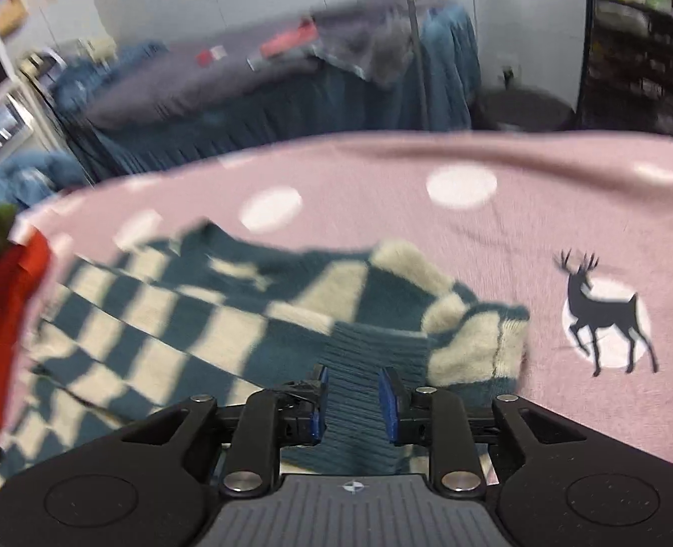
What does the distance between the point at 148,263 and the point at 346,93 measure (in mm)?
580

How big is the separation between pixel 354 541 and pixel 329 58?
0.818 metres

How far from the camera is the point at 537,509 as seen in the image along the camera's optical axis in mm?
43

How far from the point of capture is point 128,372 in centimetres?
30.8

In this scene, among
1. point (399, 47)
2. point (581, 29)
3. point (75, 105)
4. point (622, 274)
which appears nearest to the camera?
point (622, 274)

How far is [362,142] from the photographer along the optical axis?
0.466 m

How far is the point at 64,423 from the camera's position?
0.298 m

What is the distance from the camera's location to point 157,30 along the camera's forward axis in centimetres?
164.1

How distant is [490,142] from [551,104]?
0.798 meters

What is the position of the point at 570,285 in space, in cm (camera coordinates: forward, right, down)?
(25.9, 19.0, 0.9)

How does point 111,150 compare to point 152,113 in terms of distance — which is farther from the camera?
point 111,150

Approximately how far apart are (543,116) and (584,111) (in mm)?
154

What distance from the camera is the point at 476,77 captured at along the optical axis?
3.300 ft

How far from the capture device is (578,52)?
92.2 centimetres

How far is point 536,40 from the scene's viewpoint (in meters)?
0.982

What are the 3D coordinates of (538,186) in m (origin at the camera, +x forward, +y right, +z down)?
(0.331, 0.203, -0.090)

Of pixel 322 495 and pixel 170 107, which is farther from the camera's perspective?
pixel 170 107

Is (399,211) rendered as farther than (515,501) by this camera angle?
Yes

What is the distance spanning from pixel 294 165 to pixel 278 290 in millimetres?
234

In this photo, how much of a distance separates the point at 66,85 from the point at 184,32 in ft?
2.343

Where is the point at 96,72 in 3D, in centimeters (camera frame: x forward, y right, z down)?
(141.9, -125.6, -104.0)

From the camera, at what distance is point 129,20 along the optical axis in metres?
1.623

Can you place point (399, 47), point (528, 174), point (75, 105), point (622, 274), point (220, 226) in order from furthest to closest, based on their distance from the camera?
1. point (75, 105)
2. point (399, 47)
3. point (220, 226)
4. point (528, 174)
5. point (622, 274)
